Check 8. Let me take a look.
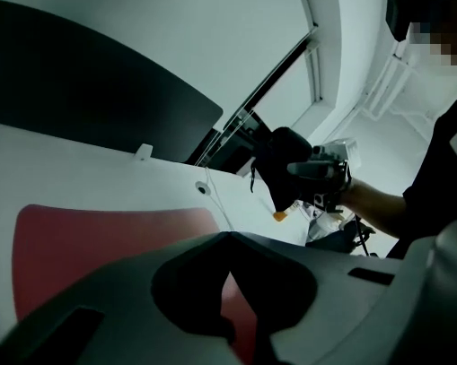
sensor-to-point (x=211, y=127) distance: 40.6 cm.
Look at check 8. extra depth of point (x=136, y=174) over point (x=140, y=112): 5.7 cm.
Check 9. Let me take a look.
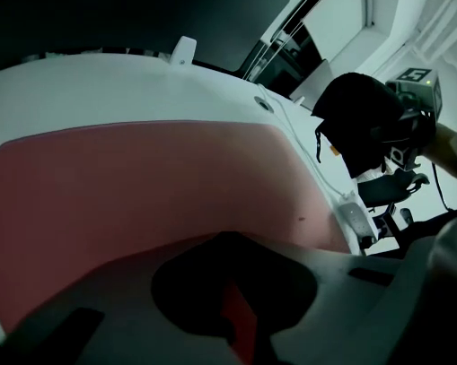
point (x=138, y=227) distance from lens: 8.1 cm.
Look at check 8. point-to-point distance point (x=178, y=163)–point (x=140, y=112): 23.9 cm.
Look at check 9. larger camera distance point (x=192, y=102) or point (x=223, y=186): Point (x=192, y=102).
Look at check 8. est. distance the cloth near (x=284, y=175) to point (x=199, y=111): 28.2 cm.
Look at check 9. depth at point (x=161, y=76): 16.0 cm.
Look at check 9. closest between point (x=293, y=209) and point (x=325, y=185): Point (x=293, y=209).
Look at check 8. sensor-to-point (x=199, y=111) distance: 34.0 cm.
